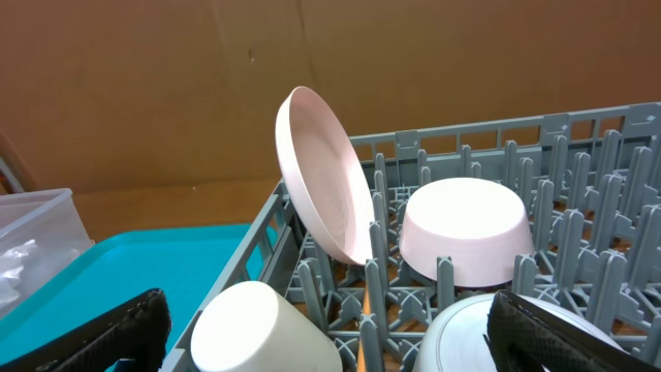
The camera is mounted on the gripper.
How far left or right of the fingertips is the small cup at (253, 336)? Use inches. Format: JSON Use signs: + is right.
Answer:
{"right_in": -1.5}
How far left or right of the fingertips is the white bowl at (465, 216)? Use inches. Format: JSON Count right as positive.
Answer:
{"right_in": 4.4}
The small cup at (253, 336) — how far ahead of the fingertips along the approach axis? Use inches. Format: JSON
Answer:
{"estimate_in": 2.1}
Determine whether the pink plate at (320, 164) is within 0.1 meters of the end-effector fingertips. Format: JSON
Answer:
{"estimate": false}
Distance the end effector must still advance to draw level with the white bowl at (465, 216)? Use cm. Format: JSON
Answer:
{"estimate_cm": 16.6}
